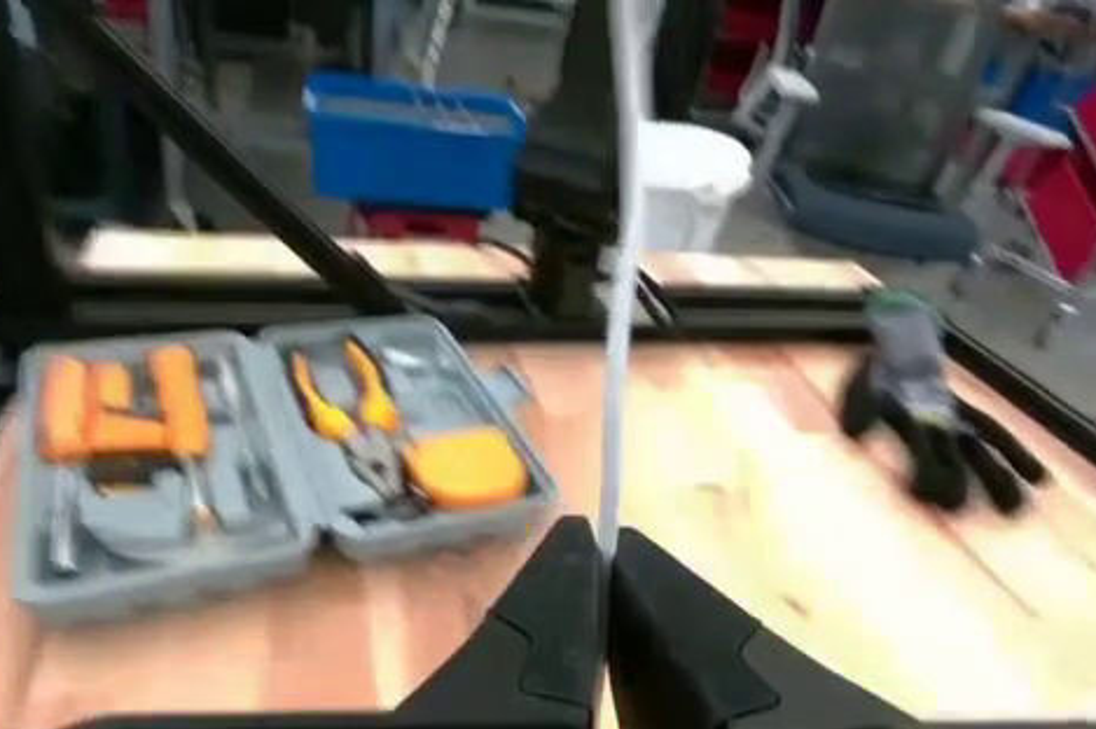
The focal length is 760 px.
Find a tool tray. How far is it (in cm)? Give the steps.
Pixel: (288, 501)
Endpoints: (22, 487), (530, 443)
Span in the image = sqrt((530 - 22)^2 + (487 - 443)^2) = 510 px
Actual span: about 24.8 cm
Distance = focal length * actual span / span in the image = 760 * 24.8 / 510 = 37.0 cm
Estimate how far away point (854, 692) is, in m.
0.06
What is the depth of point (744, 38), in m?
4.04
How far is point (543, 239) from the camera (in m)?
0.55
